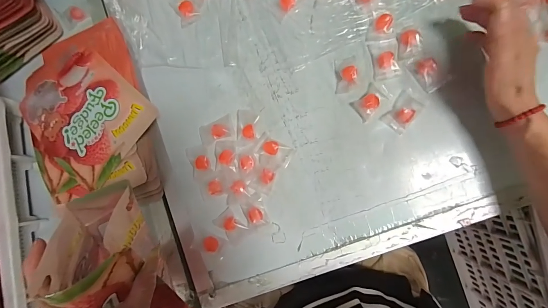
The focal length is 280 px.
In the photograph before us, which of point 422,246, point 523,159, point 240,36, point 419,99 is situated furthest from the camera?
point 422,246

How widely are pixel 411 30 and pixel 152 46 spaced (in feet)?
1.251

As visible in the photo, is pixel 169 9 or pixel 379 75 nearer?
pixel 379 75

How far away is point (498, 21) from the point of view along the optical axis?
0.907ft

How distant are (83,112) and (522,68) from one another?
537 millimetres

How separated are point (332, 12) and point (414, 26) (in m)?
0.113

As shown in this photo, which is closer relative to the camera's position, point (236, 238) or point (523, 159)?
point (523, 159)

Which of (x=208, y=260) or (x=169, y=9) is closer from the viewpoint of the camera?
(x=208, y=260)

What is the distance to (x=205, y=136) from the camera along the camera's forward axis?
0.415 meters

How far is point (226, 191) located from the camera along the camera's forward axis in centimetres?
40.2

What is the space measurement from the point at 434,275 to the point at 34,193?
1162mm

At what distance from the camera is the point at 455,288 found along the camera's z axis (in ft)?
3.200

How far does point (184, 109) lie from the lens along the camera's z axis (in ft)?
1.391

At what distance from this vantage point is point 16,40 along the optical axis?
1.467 ft

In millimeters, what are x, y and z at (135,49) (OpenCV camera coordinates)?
(-218, -164, 439)

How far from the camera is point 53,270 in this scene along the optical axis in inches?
8.75

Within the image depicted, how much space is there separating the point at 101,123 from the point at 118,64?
99 mm

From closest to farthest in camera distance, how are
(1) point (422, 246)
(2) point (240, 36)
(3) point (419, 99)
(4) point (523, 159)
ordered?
(4) point (523, 159)
(3) point (419, 99)
(2) point (240, 36)
(1) point (422, 246)

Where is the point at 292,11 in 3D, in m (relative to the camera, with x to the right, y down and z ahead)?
(0.027, -0.209, 0.410)

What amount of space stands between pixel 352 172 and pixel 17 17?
544mm

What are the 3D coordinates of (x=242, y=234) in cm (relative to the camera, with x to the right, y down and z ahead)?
(-4.4, 11.4, 39.4)

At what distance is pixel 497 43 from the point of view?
282 millimetres

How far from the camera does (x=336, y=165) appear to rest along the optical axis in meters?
0.384
